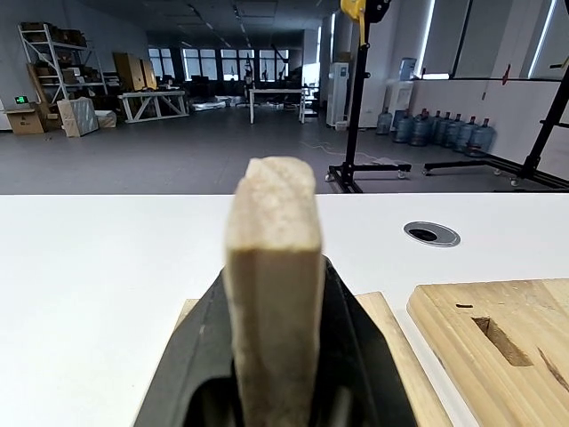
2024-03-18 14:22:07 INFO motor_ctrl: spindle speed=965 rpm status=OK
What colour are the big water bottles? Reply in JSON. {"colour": "blue"}
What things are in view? Wooden pieces, white table, water bottles, shelving, cardboard boxes, black stands, windows
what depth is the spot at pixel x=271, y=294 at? 4.8 centimetres
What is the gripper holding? A pale wooden bar
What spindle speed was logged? The logged spindle speed was 965 rpm.
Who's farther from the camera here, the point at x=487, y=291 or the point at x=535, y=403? The point at x=487, y=291
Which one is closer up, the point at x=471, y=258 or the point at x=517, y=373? The point at x=517, y=373
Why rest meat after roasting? Resting lets the juices settle back into the meat so it stays moist when cut.
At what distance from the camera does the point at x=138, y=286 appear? 22.4 centimetres
